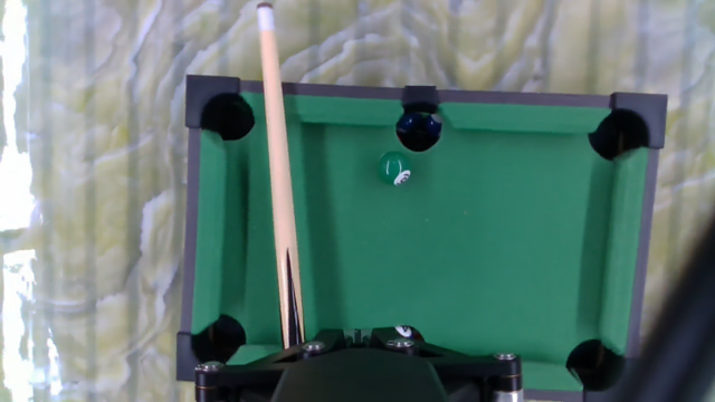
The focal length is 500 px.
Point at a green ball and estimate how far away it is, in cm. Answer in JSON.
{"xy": [396, 172], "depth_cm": 37.2}
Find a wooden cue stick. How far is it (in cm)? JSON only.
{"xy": [282, 185], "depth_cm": 36.8}
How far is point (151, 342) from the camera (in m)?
0.47
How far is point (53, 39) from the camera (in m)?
0.45
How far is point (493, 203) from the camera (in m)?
0.39
